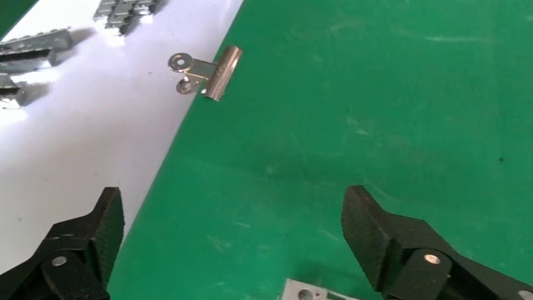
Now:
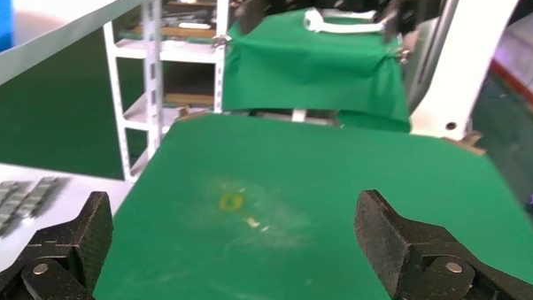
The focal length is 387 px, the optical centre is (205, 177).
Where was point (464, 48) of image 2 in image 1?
out of view
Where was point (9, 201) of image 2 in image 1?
out of view
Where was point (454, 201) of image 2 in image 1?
out of view
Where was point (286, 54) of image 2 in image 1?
out of view
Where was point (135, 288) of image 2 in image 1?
[299, 40]
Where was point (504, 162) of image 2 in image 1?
out of view
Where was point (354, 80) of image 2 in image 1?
out of view
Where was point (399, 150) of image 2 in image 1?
out of view
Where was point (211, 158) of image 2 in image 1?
out of view
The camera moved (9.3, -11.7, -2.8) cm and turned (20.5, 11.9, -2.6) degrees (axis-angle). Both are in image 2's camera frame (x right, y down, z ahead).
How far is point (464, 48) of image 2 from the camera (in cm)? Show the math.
In image 1: out of view, so can't triangulate
Estimated depth ≈ 155.9 cm
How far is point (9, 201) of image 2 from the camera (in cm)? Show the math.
In image 1: out of view, so can't triangulate
Estimated depth ≈ 72.6 cm
